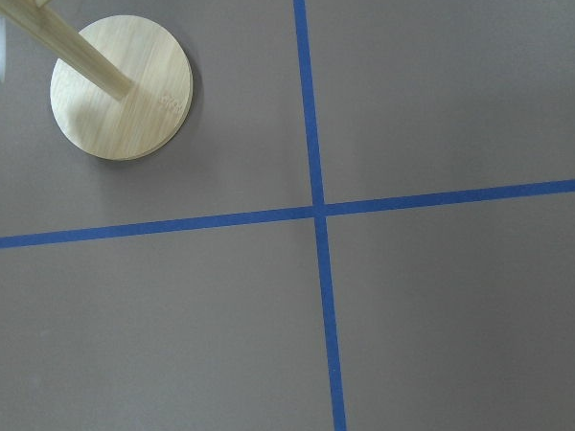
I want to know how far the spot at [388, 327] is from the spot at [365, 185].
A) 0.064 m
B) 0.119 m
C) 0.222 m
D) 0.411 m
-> B
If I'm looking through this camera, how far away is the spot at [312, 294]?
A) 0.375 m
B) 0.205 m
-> A
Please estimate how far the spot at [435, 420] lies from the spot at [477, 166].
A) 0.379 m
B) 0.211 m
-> B
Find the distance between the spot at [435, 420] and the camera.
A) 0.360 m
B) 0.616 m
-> A
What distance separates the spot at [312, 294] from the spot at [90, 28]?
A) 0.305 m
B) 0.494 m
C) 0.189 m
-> A
